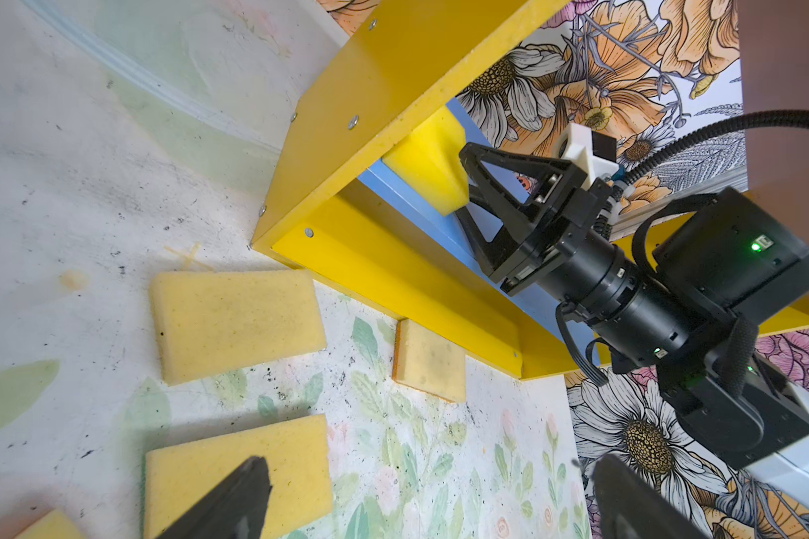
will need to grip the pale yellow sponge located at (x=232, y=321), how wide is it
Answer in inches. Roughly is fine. 3 inches, roughly.
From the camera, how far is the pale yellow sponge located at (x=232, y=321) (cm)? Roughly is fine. The pale yellow sponge located at (x=232, y=321) sits about 25 centimeters away.
